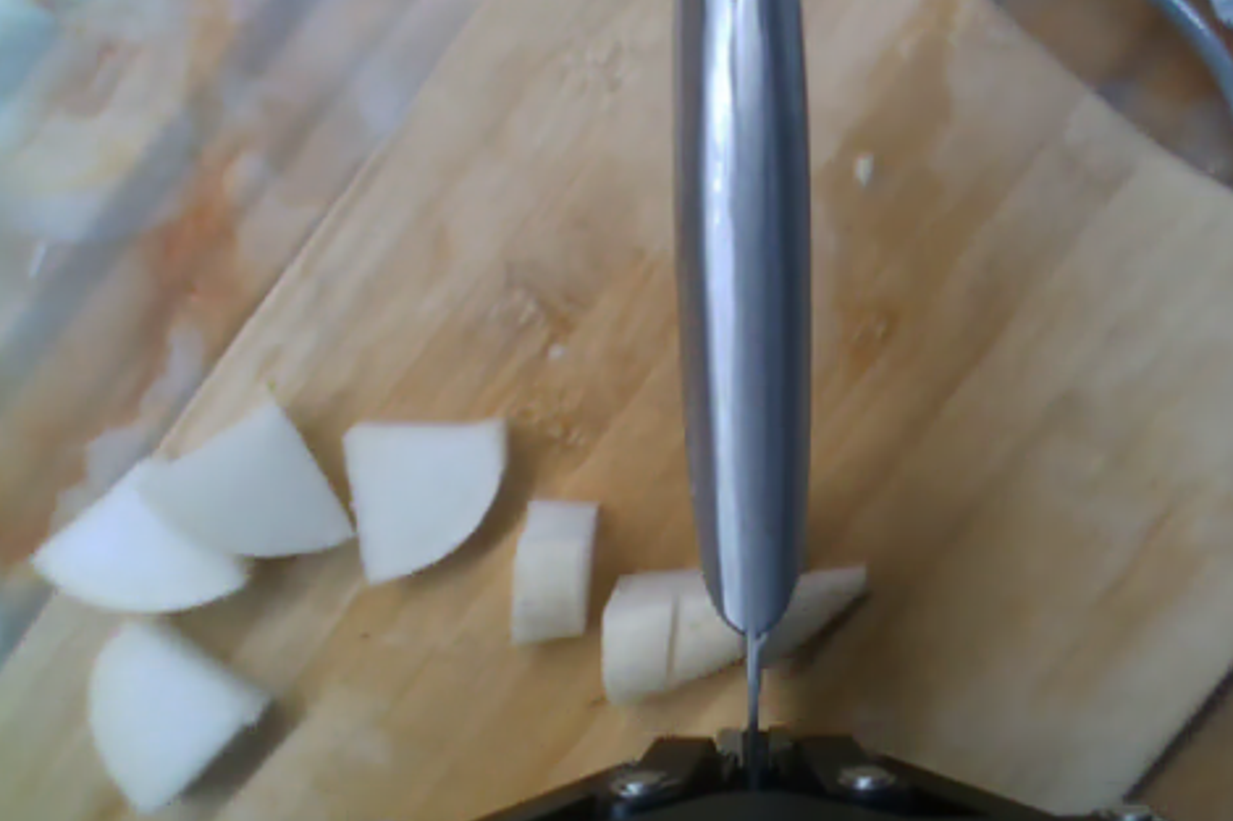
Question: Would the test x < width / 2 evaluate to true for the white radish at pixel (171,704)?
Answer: yes

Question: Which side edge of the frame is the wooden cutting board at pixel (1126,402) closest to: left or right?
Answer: right

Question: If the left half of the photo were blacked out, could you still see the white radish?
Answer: no

